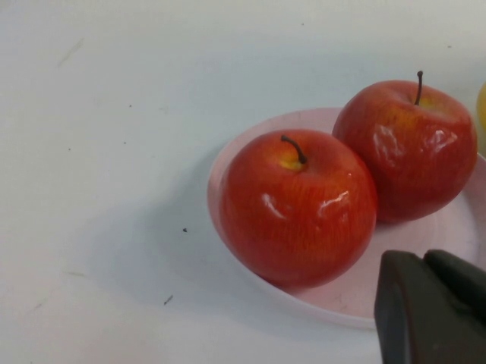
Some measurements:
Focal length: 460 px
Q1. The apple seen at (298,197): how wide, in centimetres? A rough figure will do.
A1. I'd estimate 8cm.

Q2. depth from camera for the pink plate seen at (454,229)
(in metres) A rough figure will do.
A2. Maybe 0.28m.

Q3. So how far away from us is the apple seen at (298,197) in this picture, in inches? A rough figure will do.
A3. Close to 8in.

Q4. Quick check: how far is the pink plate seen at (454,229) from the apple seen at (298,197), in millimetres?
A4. My estimate is 131mm.

